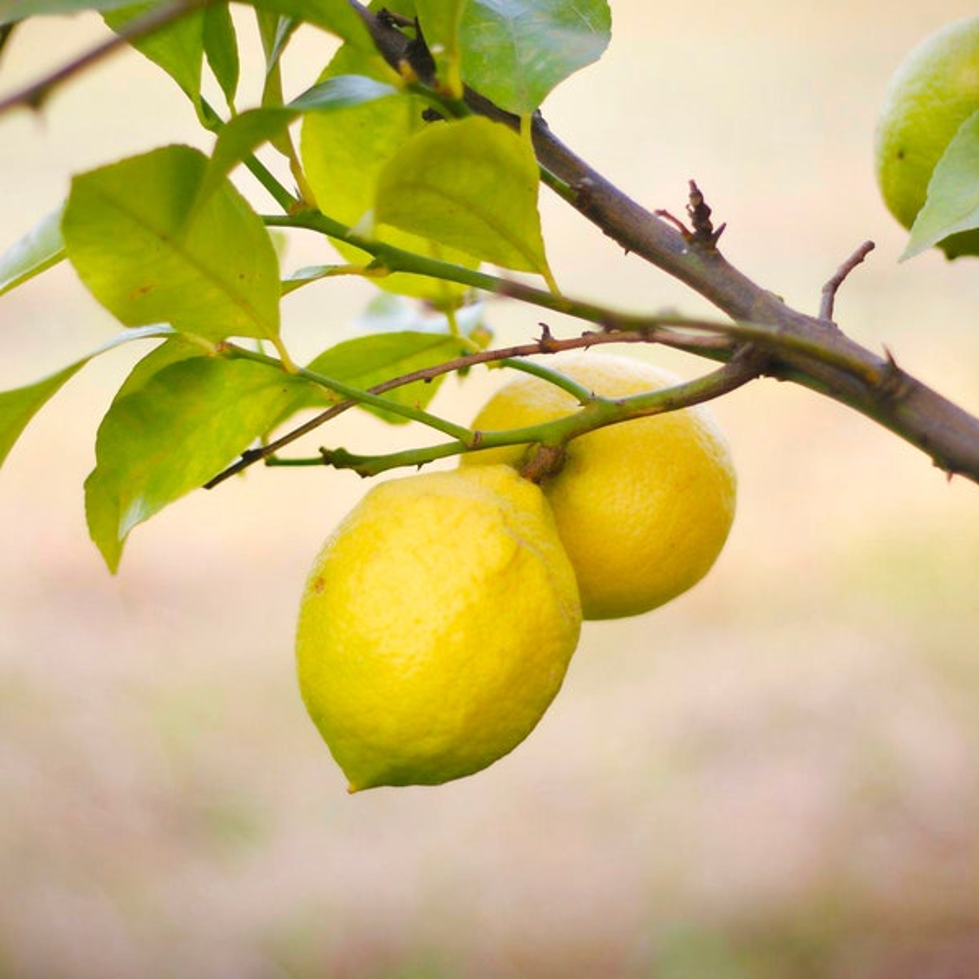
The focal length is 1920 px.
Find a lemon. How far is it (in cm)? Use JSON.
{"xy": [434, 625], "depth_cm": 44.1}
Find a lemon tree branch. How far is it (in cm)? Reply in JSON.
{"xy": [545, 431], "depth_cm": 46.0}
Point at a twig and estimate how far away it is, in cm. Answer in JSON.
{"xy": [478, 359], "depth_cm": 45.2}
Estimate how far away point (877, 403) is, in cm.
42.4
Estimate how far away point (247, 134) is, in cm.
38.5
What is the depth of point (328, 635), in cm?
44.9
